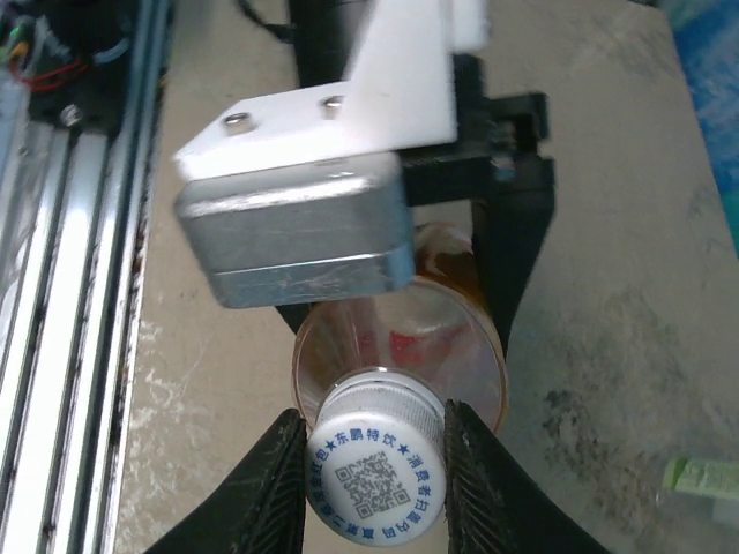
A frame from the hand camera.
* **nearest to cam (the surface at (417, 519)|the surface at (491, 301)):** the surface at (417, 519)
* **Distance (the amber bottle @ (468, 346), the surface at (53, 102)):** 17 inches
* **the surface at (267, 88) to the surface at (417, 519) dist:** 19 inches
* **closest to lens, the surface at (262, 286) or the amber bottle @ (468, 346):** the surface at (262, 286)
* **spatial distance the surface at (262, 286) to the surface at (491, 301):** 3 inches
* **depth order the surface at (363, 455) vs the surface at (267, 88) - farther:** the surface at (267, 88)
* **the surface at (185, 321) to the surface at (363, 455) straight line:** 13 inches
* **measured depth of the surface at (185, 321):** 15 inches
